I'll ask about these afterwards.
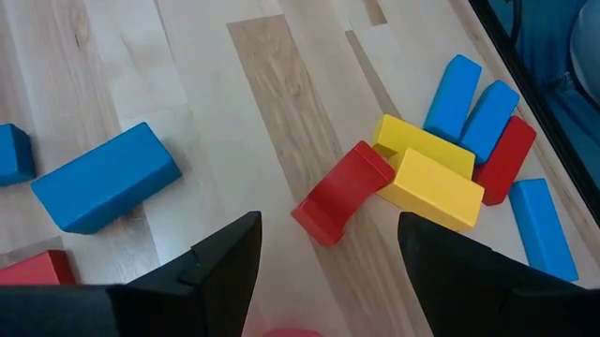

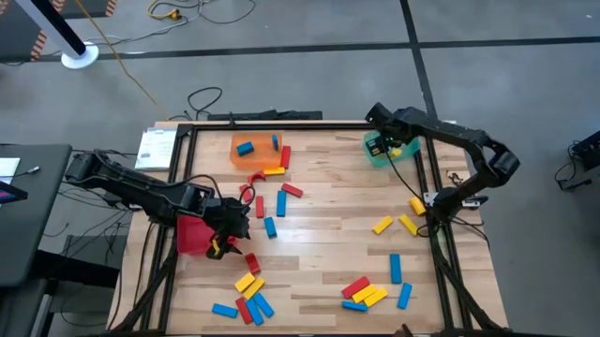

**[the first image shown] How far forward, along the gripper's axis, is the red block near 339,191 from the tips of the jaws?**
8.5 cm.

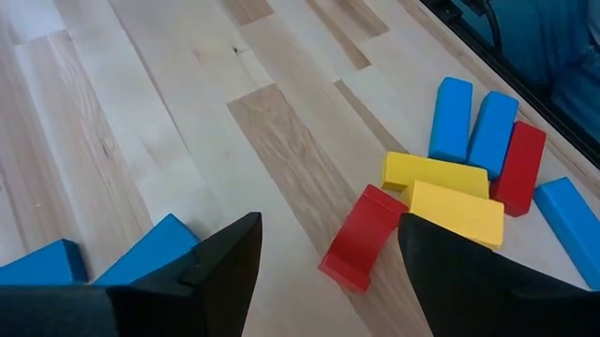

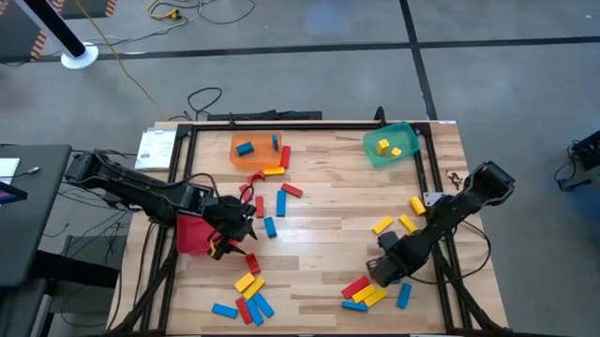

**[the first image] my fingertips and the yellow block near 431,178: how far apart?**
11.0 cm.

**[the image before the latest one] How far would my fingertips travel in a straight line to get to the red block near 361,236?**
10.1 cm.

